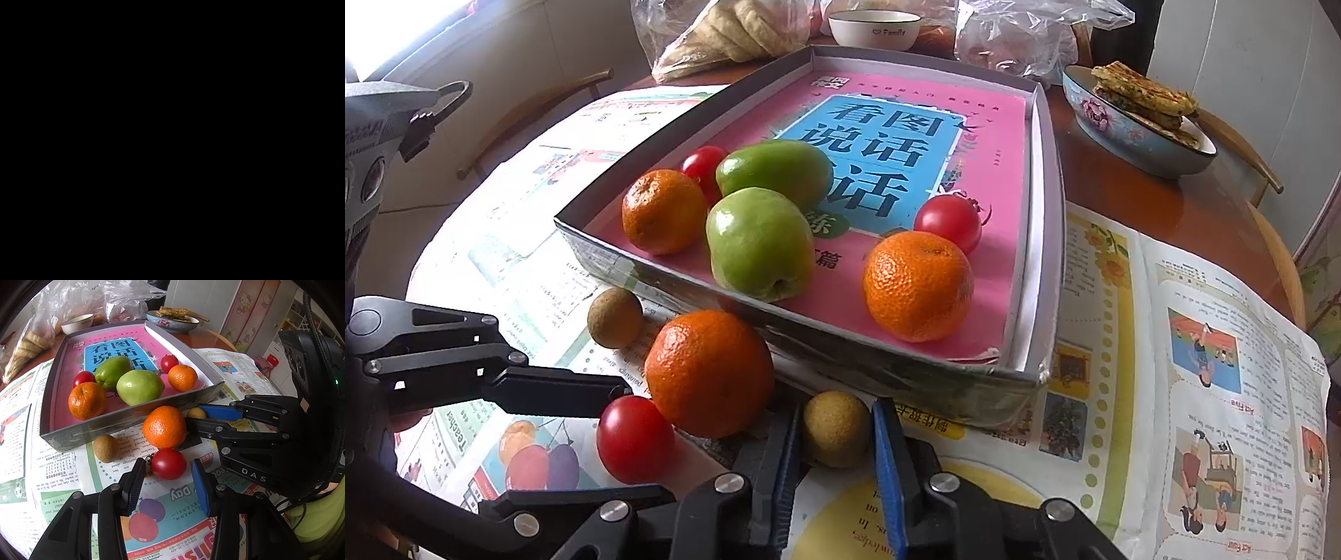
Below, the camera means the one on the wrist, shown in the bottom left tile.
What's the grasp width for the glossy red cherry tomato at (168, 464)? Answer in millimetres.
33 millimetres

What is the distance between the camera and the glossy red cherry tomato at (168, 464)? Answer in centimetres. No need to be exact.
11 centimetres

